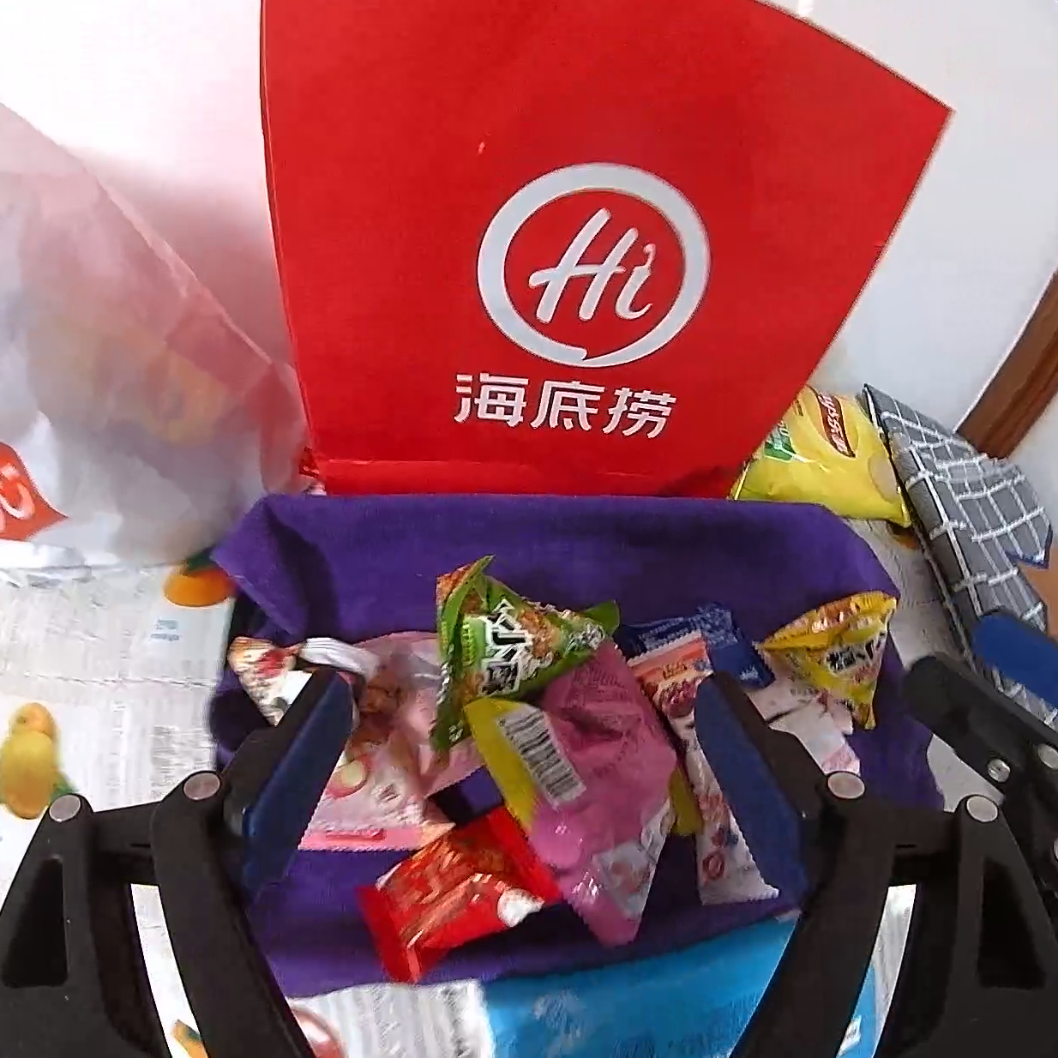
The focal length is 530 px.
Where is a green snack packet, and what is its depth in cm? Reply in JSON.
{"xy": [505, 646], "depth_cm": 18.1}
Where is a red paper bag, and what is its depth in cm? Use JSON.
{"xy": [586, 204], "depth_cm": 14.6}
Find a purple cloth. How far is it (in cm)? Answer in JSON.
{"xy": [348, 568], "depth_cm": 25.3}
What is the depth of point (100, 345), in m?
0.14
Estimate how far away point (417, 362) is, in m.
0.20
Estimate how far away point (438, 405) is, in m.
0.22
